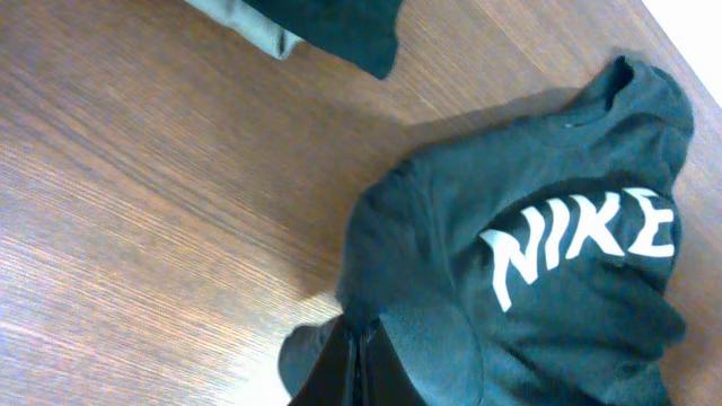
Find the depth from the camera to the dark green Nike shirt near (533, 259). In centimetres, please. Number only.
34.3
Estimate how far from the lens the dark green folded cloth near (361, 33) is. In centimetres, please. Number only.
24.5
